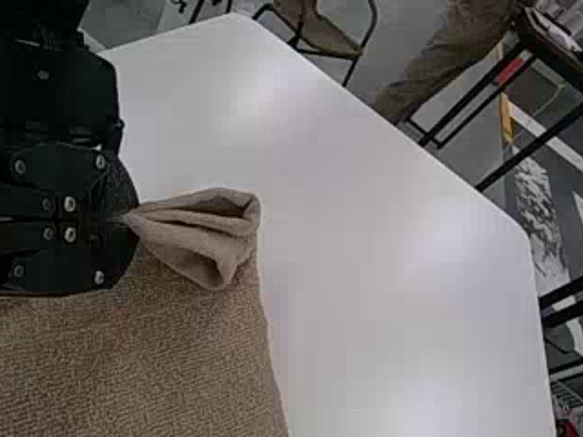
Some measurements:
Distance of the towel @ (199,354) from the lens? 26.3 centimeters or so.
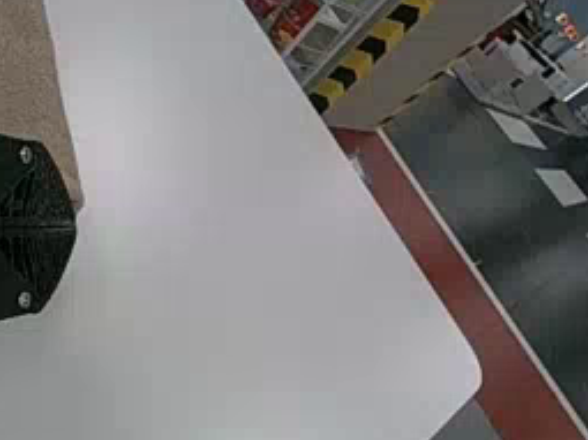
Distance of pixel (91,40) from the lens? 42.7 centimeters or so.
